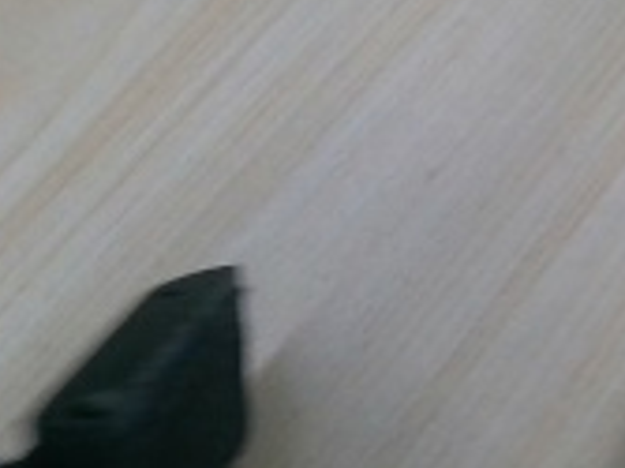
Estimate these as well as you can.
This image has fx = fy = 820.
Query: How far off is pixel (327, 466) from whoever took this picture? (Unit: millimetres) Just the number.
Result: 105
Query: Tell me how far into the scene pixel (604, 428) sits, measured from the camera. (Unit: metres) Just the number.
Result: 0.102
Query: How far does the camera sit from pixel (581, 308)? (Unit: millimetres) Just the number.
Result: 110
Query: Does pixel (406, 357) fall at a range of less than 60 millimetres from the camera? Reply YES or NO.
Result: NO
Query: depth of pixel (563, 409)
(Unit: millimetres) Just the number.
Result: 104
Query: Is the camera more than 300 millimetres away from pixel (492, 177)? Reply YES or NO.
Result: NO
